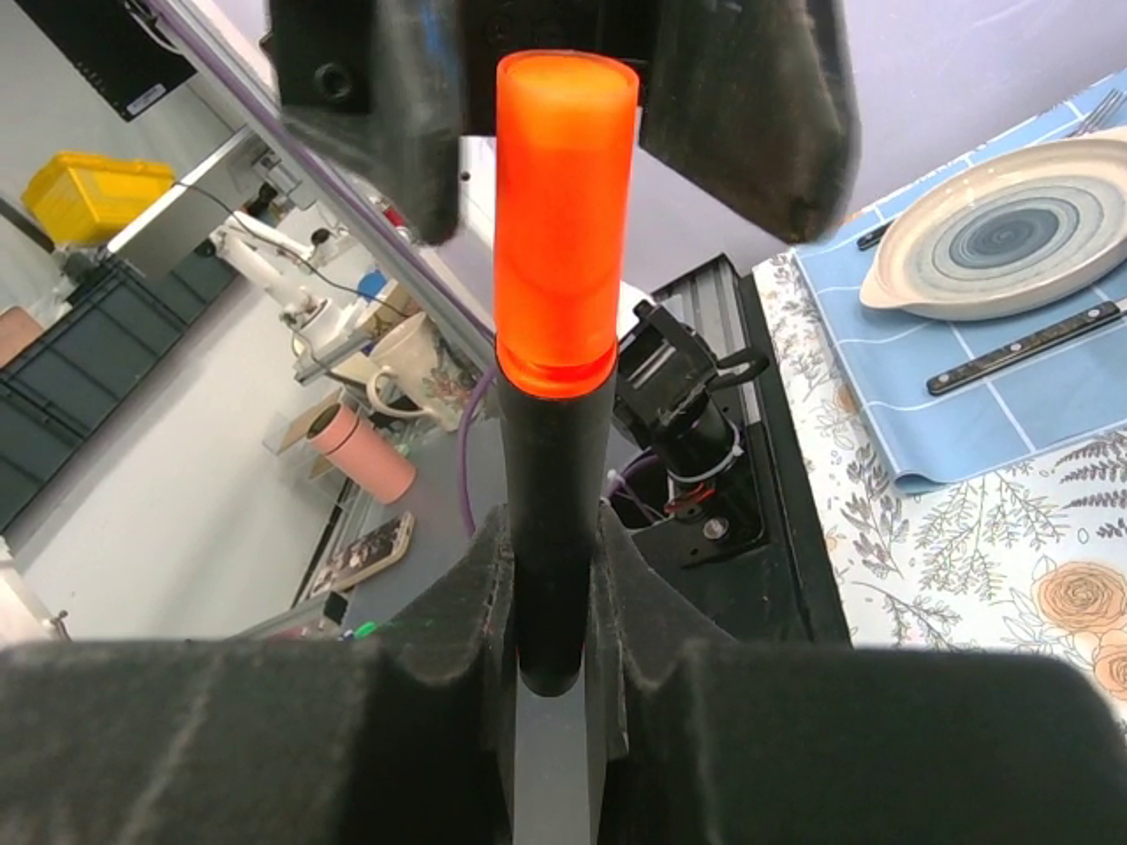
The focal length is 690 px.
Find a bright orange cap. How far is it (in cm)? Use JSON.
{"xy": [566, 104], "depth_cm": 6.7}
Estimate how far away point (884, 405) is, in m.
0.476
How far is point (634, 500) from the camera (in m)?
0.593
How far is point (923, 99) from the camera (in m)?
0.653
